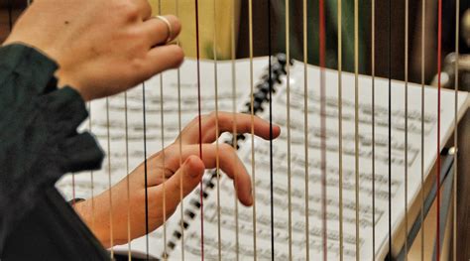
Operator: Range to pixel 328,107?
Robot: 116.9cm
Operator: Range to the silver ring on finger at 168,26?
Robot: 97.1cm
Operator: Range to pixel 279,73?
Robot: 115.6cm
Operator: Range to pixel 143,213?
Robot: 108.0cm
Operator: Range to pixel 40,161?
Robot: 93.4cm
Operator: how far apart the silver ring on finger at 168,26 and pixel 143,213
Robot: 18.1cm
